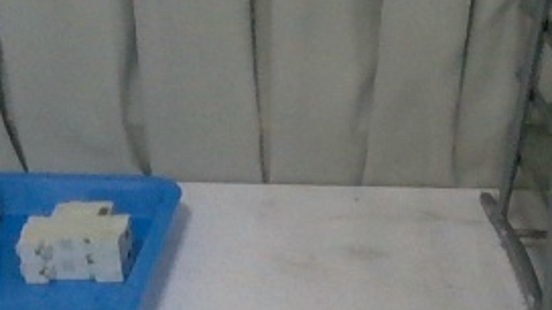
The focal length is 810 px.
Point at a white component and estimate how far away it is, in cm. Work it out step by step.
Location: (80, 242)
Opposite edges: (16, 243), (130, 240)
Apparent span = √((130 − 16)² + (243 − 240)²) = 114 px
True span ≈ 8.3 cm
Distance = focal length × true span ÷ apparent span = 810 × 8.3 ÷ 114 = 59.0 cm
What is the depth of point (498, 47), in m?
0.670
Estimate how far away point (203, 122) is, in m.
0.713
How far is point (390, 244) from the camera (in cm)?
67.3
